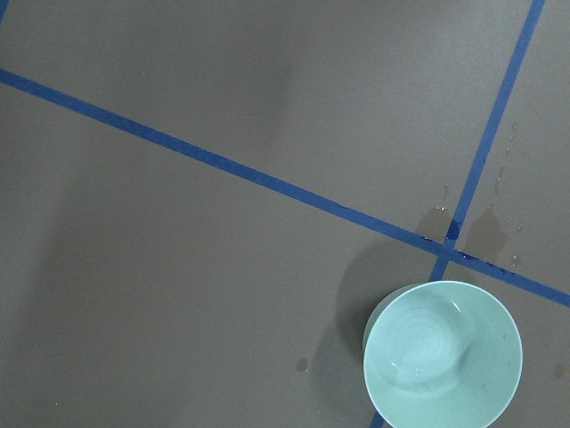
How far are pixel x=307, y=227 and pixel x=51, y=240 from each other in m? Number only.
0.203

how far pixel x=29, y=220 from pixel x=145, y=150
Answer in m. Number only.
0.106

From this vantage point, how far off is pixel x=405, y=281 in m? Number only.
0.342

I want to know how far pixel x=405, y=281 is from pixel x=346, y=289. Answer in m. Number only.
0.049

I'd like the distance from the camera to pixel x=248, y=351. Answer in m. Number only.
0.337

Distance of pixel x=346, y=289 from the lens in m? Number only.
0.340

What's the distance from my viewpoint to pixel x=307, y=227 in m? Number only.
0.336

